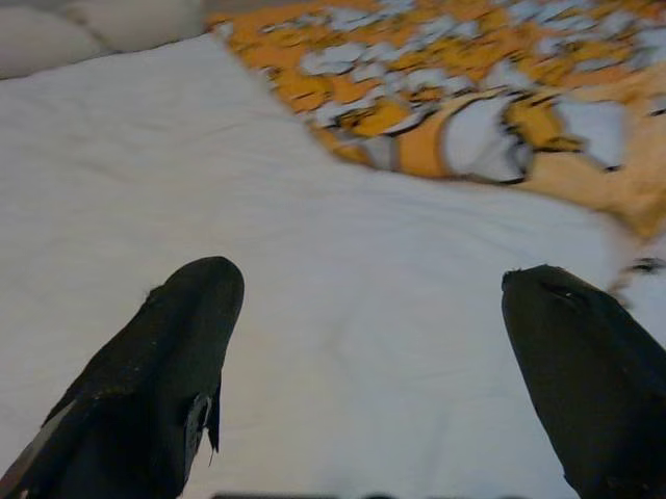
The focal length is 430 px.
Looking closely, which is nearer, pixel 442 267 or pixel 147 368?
pixel 147 368

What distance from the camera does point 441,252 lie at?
39.8cm

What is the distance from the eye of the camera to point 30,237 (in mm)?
458

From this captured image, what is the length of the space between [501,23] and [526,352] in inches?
37.36

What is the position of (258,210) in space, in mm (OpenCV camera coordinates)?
(-84, -44, 467)

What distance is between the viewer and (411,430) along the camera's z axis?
280mm

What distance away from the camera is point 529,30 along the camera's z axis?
83.2 centimetres

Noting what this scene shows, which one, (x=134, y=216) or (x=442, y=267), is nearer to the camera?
(x=442, y=267)

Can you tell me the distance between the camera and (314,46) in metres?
0.846

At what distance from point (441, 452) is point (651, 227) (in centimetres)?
26.8

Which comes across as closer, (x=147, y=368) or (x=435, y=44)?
(x=147, y=368)

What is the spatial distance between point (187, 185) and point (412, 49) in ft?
1.706

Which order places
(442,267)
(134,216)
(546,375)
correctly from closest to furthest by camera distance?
(546,375)
(442,267)
(134,216)

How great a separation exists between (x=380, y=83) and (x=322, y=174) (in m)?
0.249

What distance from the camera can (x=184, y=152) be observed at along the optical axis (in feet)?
1.897

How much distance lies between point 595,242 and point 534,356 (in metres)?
0.357

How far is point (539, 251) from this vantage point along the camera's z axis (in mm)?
387

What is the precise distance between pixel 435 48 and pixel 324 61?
0.689 ft

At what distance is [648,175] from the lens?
1.296 ft

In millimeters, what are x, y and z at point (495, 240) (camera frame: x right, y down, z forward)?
(151, -10, 402)

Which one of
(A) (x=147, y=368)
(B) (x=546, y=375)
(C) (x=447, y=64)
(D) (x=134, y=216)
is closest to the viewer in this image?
(A) (x=147, y=368)

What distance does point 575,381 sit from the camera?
0.242 ft

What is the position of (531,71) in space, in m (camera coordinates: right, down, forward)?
(0.306, -0.282, 0.662)
